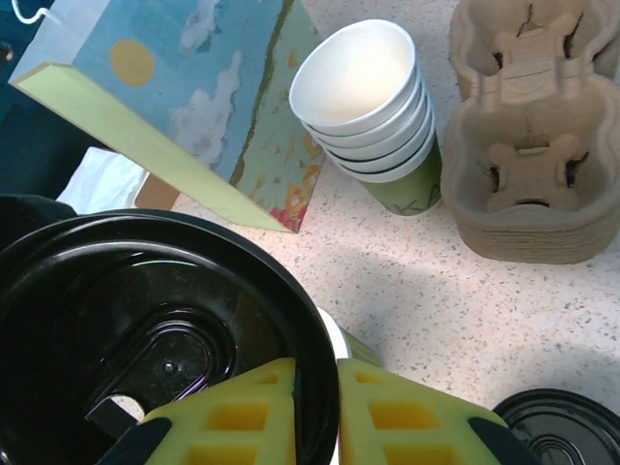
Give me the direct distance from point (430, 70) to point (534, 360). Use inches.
13.0 in.
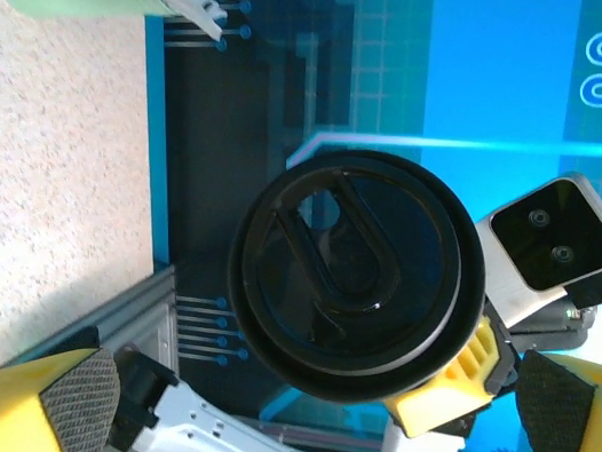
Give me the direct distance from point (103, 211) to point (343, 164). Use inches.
20.2 in.
